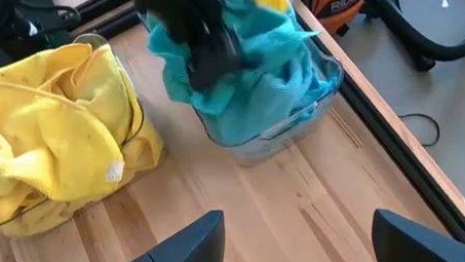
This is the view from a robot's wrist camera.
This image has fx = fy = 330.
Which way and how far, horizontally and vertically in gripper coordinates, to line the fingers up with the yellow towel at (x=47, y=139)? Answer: 261 mm to the left and 45 mm down
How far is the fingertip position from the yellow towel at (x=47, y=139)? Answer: ~370 mm
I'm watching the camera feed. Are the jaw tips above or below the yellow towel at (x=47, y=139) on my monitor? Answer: below
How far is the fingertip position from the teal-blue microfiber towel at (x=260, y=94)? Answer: ~271 mm
